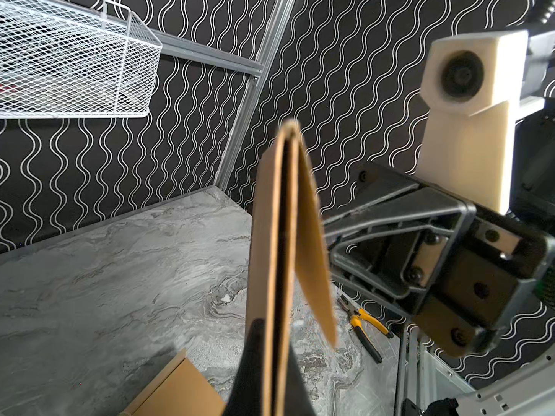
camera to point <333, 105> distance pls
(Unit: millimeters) 705 millimeters or so.
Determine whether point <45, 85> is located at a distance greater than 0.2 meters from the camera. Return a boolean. True
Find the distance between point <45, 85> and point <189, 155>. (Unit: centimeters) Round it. Around 49 centimeters, point to point.
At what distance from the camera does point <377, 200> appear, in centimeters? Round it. About 15 centimeters.
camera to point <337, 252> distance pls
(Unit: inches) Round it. Depth: 5 inches.
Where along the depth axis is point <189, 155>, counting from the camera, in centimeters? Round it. Point <189, 155> sits about 76 centimeters away.
